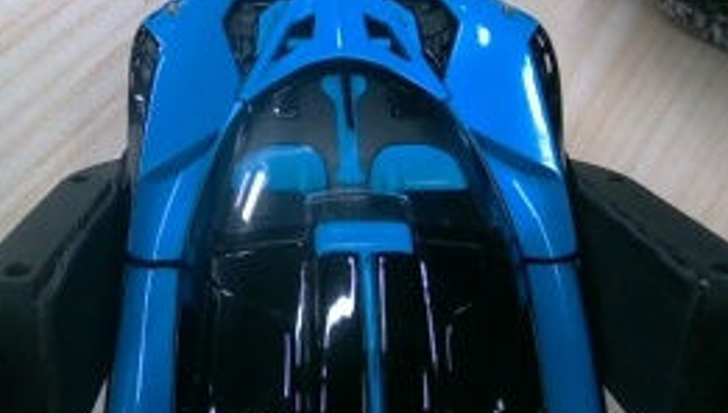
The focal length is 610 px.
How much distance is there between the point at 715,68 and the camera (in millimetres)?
132

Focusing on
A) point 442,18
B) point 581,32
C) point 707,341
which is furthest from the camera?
point 581,32

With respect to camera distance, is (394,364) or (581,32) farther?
(581,32)

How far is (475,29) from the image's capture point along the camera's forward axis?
3.50 inches

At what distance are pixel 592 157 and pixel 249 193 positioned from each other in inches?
2.90

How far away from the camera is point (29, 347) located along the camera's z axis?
0.193ft

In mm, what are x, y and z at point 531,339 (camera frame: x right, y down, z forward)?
(20, 16, 77)

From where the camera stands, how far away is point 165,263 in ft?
0.24

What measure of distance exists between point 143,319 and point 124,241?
1.4 centimetres

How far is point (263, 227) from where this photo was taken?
7.5 centimetres

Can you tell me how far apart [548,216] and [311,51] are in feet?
0.12

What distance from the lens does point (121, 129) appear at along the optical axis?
11.1cm

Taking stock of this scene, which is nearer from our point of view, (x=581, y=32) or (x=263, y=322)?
(x=263, y=322)

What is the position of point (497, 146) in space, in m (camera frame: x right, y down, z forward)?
(0.017, -0.008, 0.083)

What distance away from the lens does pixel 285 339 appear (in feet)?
0.23

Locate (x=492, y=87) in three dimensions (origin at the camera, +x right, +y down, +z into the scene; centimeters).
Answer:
(1.7, -1.7, 8.6)

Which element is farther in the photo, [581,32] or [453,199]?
[581,32]

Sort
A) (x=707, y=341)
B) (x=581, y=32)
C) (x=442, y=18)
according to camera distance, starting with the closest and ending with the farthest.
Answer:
(x=707, y=341)
(x=442, y=18)
(x=581, y=32)

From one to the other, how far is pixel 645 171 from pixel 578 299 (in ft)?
0.17

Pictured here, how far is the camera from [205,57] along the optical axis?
8.3 cm

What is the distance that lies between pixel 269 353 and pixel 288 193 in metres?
0.02

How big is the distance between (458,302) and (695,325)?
0.93 inches

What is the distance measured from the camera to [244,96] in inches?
3.16
